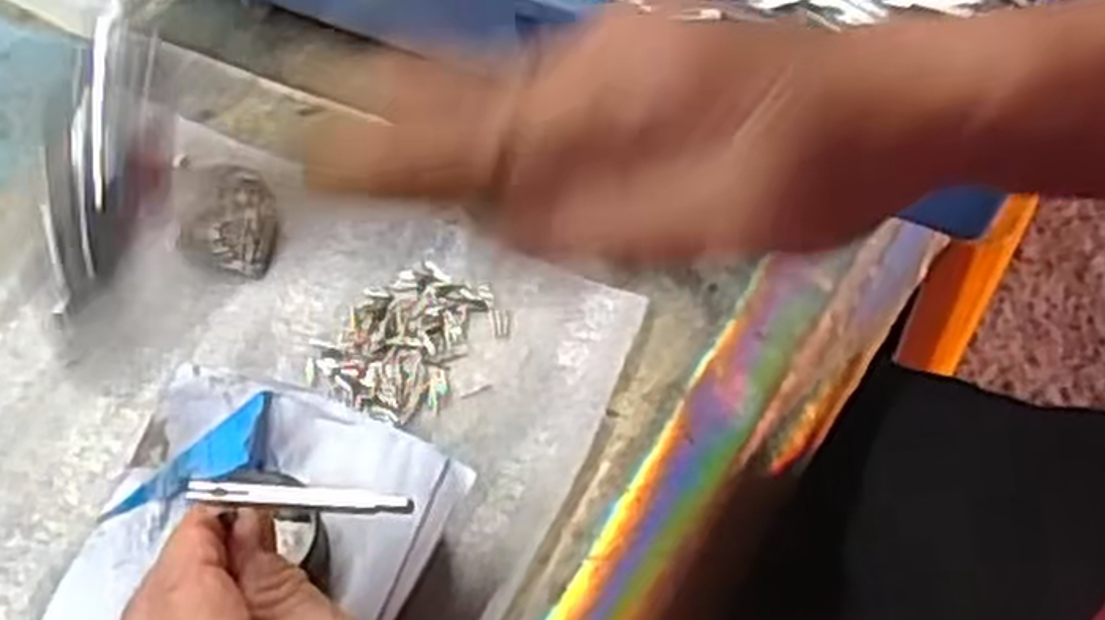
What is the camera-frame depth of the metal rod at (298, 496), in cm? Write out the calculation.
Edge pixels: (182, 493), (415, 507)
Real size parallel to the image plane ≈ 6.1 cm
Size in pixels = √((415 − 182)² + (507 − 493)²) = 233 px
Focal length ≈ 1200 px
Depth = focal length × real size / size in pixels = 1200 × 6.1 / 233 = 31.4 cm
